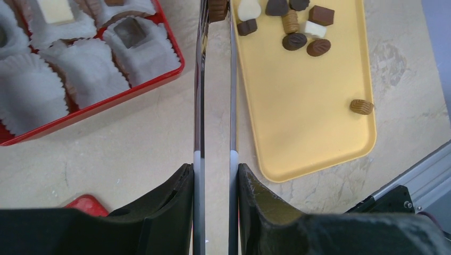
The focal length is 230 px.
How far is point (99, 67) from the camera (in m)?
0.27
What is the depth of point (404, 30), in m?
0.40
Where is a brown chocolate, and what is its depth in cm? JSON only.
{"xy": [322, 14], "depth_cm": 33.3}
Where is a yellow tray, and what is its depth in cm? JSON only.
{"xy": [312, 135], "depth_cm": 36.8}
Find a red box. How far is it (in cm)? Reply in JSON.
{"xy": [80, 114], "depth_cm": 23.2}
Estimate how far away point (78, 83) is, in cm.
26.1
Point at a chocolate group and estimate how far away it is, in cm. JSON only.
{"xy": [246, 26], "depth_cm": 30.0}
